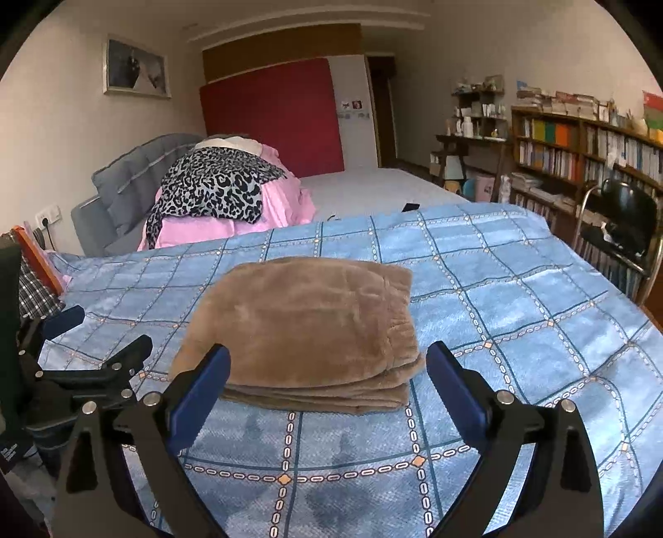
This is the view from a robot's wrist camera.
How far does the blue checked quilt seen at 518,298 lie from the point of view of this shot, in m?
0.346
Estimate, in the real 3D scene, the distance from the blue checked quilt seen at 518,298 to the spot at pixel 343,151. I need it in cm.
359.5
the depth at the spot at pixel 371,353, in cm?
24.1
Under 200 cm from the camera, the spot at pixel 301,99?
no
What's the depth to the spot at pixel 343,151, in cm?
343.8
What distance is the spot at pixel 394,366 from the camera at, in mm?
230
